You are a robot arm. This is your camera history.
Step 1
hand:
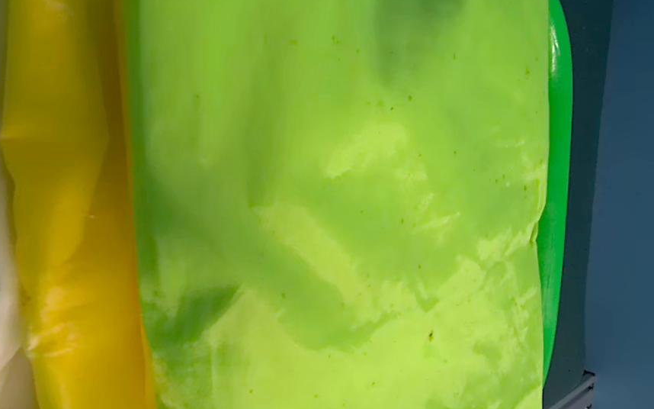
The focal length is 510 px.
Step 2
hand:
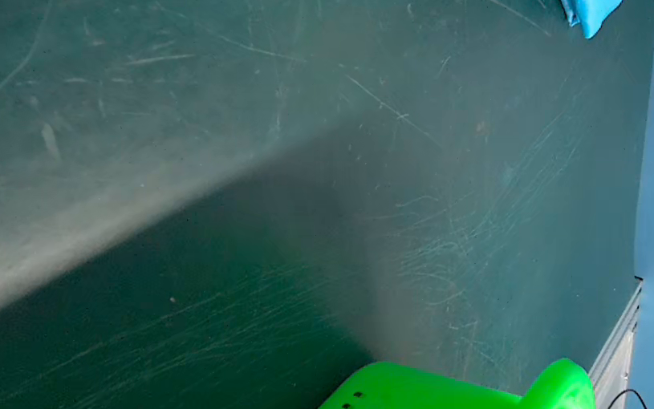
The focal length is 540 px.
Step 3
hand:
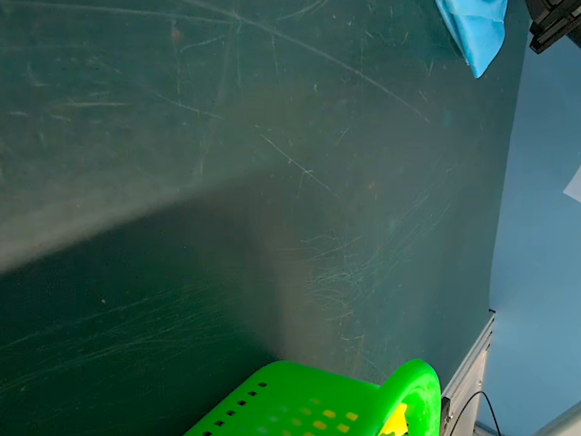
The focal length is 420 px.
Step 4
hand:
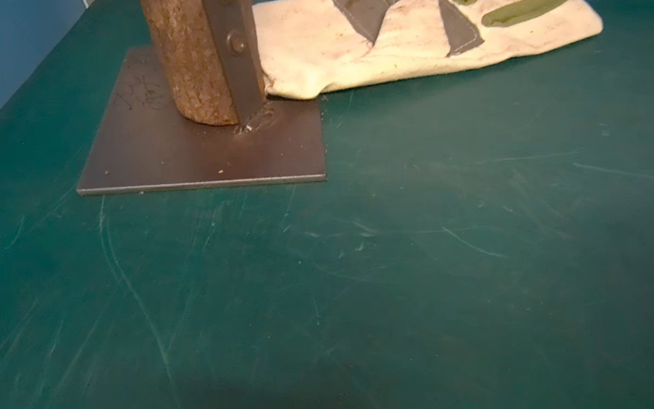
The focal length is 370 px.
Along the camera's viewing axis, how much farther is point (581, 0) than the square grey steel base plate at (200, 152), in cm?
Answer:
7.6
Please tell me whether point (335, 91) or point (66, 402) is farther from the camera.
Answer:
point (335, 91)
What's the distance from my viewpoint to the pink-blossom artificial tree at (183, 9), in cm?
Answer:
17.9
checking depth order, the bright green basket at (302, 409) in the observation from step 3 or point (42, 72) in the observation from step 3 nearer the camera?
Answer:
point (42, 72) in the observation from step 3
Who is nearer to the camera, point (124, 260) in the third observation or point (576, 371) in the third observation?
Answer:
point (124, 260) in the third observation
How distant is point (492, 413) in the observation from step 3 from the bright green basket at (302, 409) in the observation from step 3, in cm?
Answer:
79.9
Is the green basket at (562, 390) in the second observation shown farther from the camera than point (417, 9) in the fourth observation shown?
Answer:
no
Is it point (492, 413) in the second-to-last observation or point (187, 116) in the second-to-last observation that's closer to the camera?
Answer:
point (187, 116) in the second-to-last observation
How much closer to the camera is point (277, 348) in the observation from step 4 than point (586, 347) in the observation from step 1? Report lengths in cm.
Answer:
63.0
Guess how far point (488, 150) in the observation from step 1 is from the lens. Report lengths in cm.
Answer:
23.0
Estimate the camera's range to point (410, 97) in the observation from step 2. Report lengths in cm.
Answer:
23.9
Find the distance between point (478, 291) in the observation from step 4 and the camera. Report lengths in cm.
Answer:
16.7
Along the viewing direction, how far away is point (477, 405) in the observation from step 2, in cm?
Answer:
22.3
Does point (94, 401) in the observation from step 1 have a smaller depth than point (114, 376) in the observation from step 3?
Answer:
yes
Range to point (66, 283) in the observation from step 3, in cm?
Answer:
17.3
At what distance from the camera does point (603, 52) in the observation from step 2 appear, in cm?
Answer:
41.1
